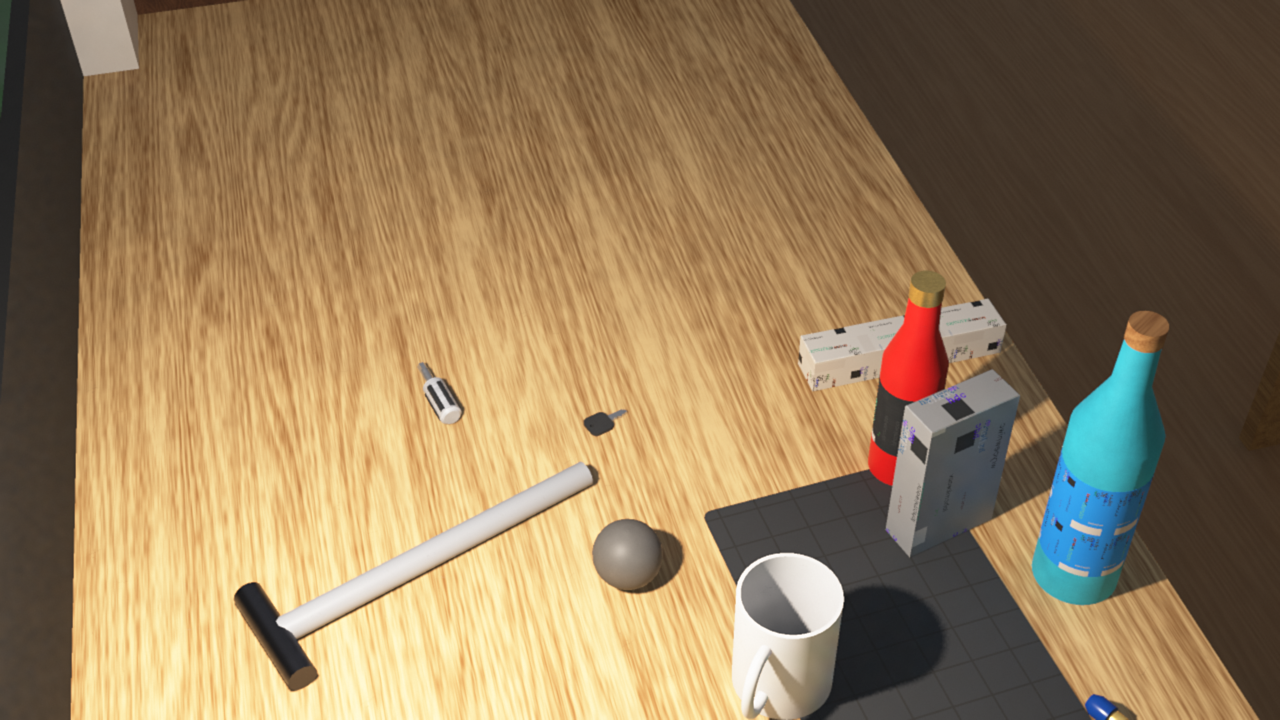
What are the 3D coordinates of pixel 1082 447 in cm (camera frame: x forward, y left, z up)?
(121.7, -35.9, -7.1)

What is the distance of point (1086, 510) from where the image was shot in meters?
1.251

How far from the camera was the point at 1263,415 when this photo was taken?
257.3 centimetres

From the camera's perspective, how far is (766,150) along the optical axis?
183.6 cm

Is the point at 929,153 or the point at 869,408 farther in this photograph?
the point at 929,153

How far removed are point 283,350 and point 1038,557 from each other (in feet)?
2.600

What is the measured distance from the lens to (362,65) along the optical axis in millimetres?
1984

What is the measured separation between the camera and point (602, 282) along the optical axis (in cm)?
165.7

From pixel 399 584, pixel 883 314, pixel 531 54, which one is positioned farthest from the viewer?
pixel 531 54

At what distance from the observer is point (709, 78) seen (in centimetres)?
195.4

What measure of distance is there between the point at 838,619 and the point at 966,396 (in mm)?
236

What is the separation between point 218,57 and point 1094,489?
131.4 centimetres

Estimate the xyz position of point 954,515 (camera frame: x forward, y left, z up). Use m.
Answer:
(1.362, -0.285, -0.141)

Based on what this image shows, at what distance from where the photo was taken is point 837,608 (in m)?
1.212

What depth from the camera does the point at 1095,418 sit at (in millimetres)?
1205

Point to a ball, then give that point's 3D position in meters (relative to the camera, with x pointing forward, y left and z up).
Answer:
(627, 554), at (1.304, 0.011, -0.169)

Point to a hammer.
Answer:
[389, 575]

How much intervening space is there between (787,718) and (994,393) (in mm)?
328
